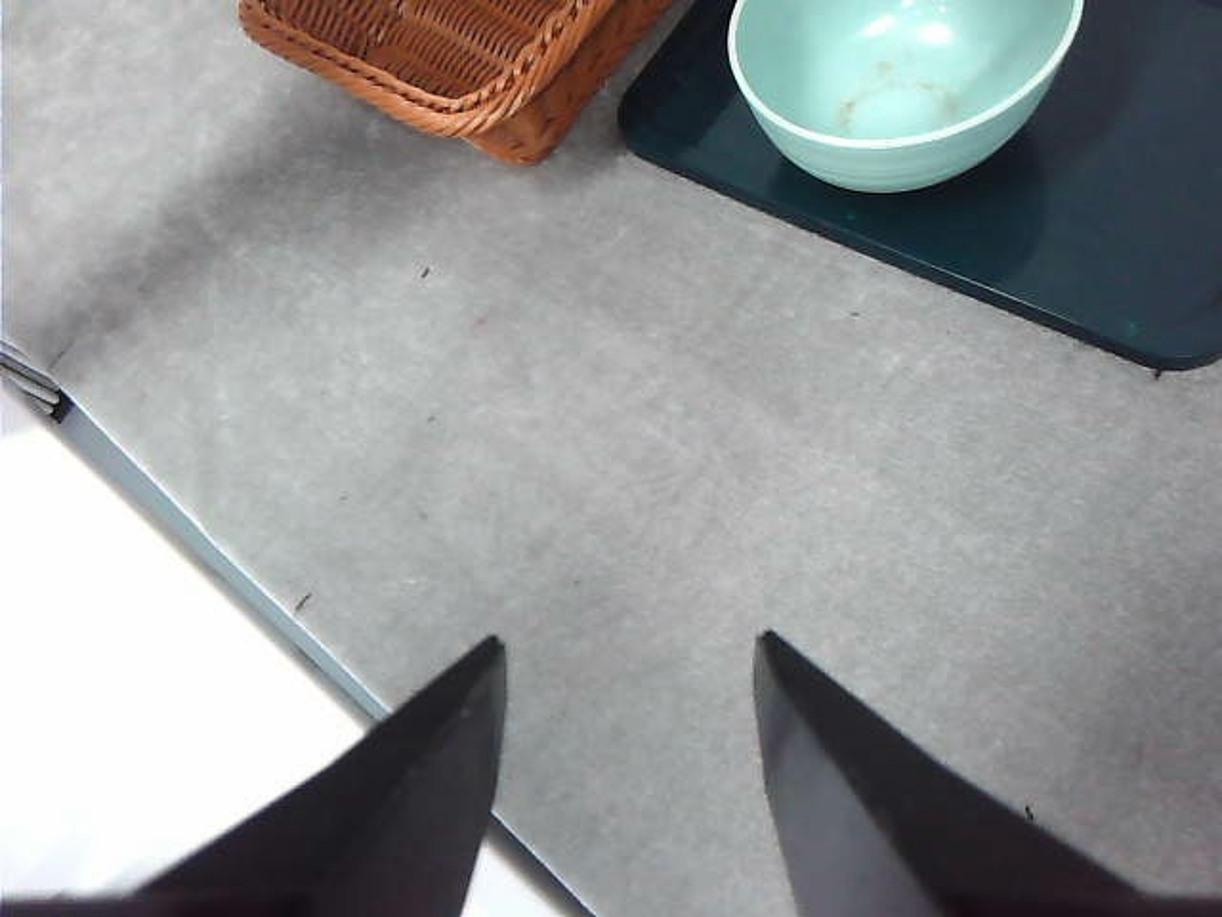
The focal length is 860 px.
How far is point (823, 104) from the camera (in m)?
0.362
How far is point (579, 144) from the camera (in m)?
0.406
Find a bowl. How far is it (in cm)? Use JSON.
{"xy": [898, 86], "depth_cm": 36.1}
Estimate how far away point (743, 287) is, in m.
0.351
